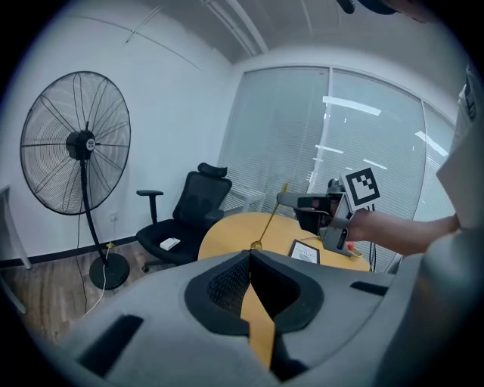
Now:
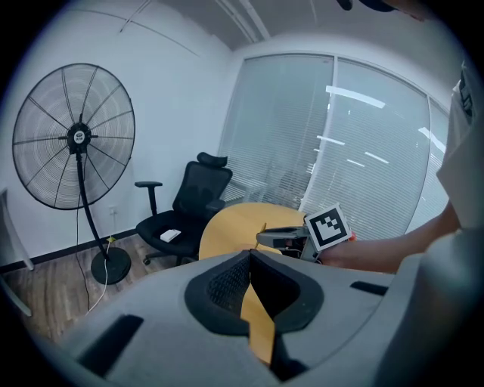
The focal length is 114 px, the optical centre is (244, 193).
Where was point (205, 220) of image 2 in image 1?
[204, 229]
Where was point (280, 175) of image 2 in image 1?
[278, 185]
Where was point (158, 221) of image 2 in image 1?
[158, 229]
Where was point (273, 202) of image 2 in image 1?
[272, 212]
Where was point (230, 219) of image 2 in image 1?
[228, 229]
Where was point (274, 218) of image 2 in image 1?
[273, 227]
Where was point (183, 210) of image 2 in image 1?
[183, 219]
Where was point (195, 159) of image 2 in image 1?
[196, 169]
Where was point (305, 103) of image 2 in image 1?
[302, 115]
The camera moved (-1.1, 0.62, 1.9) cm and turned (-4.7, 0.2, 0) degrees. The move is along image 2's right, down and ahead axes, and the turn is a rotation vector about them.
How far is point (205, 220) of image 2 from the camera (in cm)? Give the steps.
Same point in image 1: (204, 229)
Lens distortion: small
Without the rotation = (204, 229) rotated by (4.7, -0.2, 0) degrees = (204, 219)
Parallax in x = 204 - 205 = -1 px, too small to triangulate
Depth by eye ~ 101.0 cm
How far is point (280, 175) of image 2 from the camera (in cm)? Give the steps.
Same point in image 1: (278, 185)
Lens distortion: small
Without the rotation = (278, 185) rotated by (4.7, -0.2, 0) degrees = (278, 176)
Parallax in x = 278 - 280 = -2 px, too small to triangulate
Depth by eye ~ 103.1 cm
